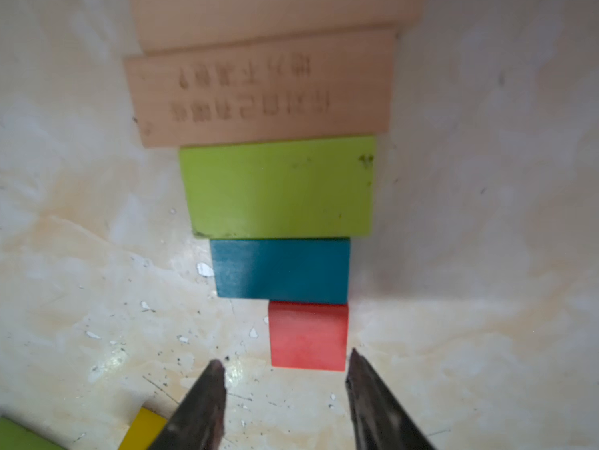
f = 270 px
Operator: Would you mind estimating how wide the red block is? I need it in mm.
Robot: 30 mm
